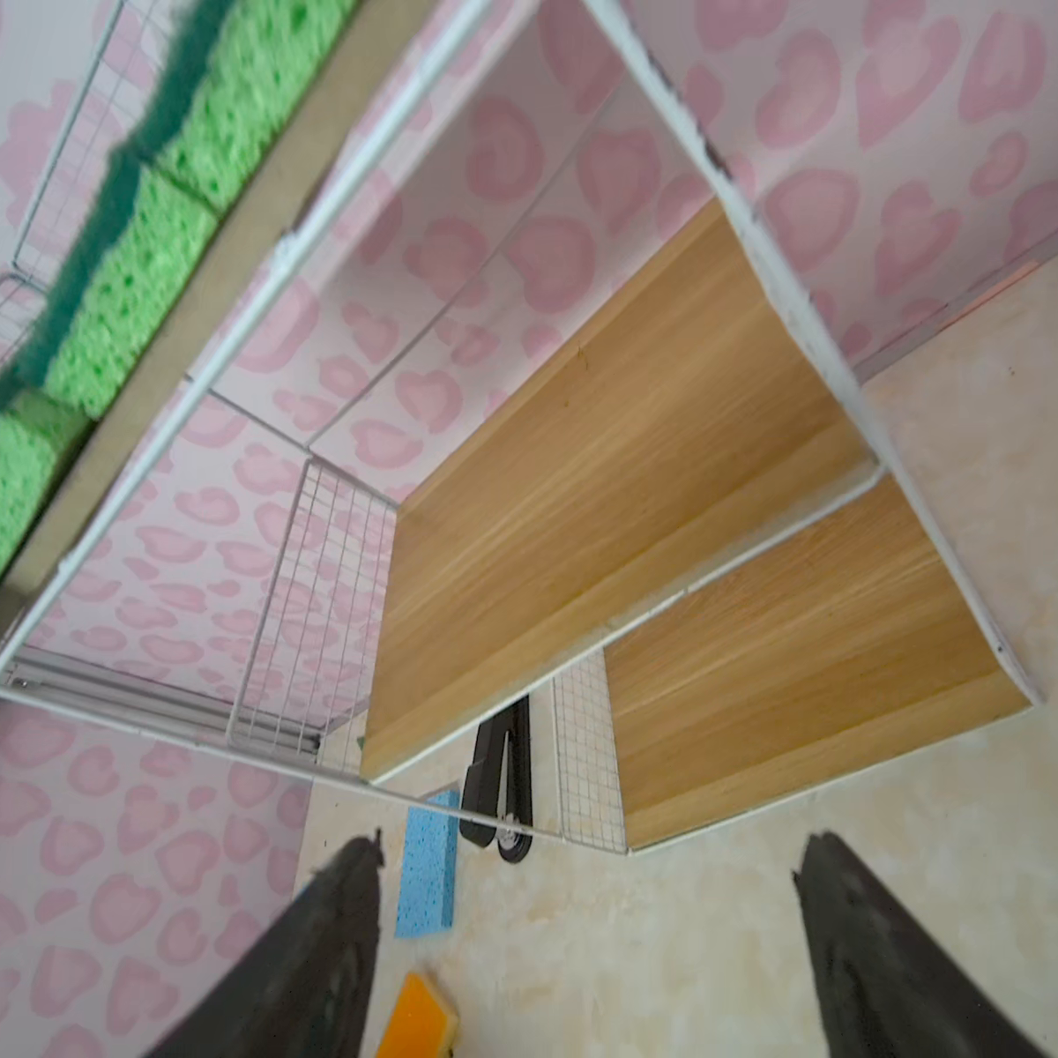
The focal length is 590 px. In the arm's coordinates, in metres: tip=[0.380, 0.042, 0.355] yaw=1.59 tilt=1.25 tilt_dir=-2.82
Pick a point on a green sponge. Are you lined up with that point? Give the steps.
Green sponge: pixel (18, 435)
Going straight down, the gripper lands at: (1042, 970)
Error right in the image ≈ -0.103 m
Error up in the image ≈ 0.093 m
Image right, in the arm's axes = (cos(yaw), sin(yaw)) = (cos(1.59), sin(1.59)) = (-0.019, 1.000)
Image up, in the arm's axes = (-sin(yaw), cos(yaw)) = (-1.000, -0.019)
Move = error right * image right + error up * image up = -0.103 * (-0.019, 1.000) + 0.093 * (-1.000, -0.019) = (-0.091, -0.105) m
Goal = tip + move = (0.380, 0.042) + (-0.091, -0.105) = (0.289, -0.063) m
Distance to move = sqrt((-0.091)^2 + (-0.105)^2) = 0.139 m
Lined up (within 0.02 m)? 0.139 >= 0.02, so no
